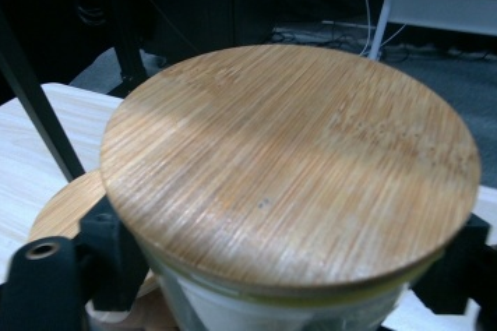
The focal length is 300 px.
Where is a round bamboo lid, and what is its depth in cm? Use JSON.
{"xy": [289, 164], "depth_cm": 4.3}
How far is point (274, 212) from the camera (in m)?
0.038
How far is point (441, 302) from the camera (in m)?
0.067
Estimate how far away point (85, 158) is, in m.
0.307
